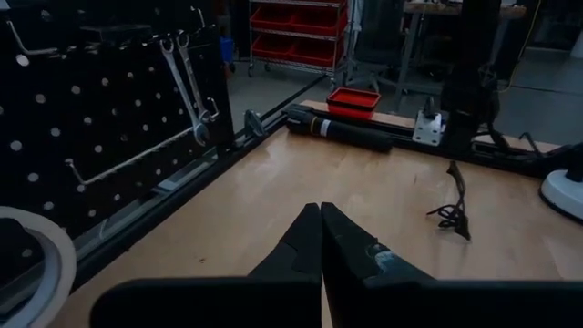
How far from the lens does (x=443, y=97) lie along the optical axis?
539 millimetres

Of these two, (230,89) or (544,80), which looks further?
(544,80)

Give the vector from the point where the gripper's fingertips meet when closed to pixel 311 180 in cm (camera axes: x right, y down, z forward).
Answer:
(1.9, 0.5, 38.4)

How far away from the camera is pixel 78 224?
310 millimetres

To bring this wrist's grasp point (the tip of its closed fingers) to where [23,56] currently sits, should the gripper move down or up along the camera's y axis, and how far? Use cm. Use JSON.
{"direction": "up", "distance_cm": 11.1}

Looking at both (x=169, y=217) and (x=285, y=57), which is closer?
(x=169, y=217)

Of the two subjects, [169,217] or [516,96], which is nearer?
[169,217]

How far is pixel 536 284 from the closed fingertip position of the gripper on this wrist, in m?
0.08

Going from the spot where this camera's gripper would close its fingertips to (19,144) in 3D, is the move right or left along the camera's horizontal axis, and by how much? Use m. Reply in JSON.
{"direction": "left", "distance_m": 0.247}

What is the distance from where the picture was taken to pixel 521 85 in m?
3.23

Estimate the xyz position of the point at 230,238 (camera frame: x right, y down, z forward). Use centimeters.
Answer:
(-8.1, 9.1, 37.3)

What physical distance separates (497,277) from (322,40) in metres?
3.07

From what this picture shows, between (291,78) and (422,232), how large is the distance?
9.989 ft

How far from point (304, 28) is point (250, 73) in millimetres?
737

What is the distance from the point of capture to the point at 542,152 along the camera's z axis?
0.56 m

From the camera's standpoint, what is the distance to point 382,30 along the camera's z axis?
9.509 feet

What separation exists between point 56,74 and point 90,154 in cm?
8.4

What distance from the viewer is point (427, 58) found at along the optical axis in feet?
9.10

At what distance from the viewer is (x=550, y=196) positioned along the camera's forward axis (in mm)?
459

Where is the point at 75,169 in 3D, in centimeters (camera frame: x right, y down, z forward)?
(-22.3, 0.3, 29.7)

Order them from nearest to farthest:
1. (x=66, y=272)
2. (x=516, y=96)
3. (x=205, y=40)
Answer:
(x=66, y=272), (x=205, y=40), (x=516, y=96)

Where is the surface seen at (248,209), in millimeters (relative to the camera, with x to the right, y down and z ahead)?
(-65, 61, 424)

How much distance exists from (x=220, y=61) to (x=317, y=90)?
2.61m

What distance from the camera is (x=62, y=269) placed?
0.22 meters

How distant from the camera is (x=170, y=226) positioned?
38.6cm

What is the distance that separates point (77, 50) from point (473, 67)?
1.787 feet

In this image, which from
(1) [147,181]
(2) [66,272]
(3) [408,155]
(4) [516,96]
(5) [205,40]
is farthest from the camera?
(4) [516,96]
